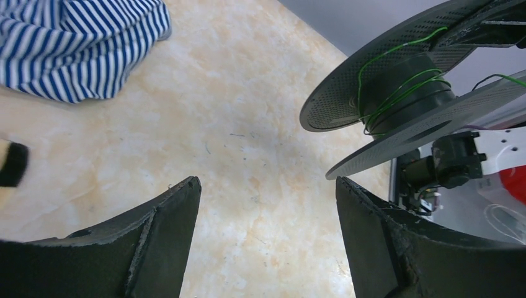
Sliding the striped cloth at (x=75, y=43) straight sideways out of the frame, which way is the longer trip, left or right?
Right.
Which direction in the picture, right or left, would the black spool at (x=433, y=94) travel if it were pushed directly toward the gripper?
Left.
